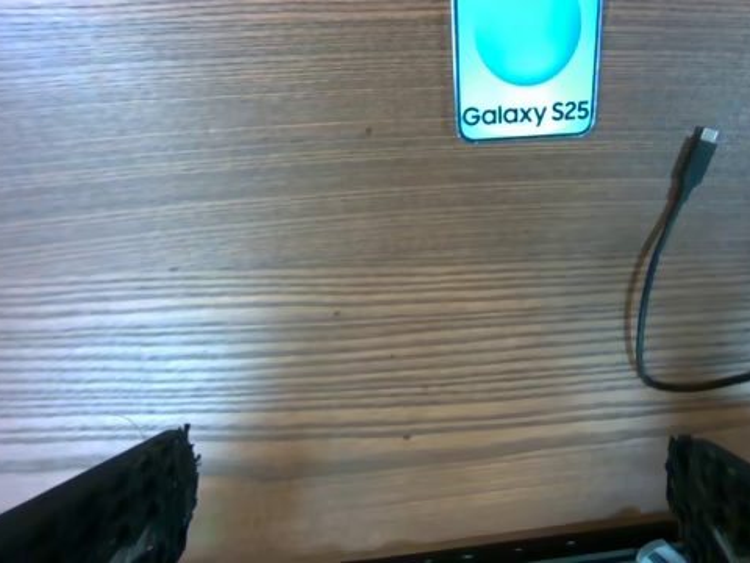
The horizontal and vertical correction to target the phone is 4cm to the right and 7cm up.
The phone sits 24cm from the camera.
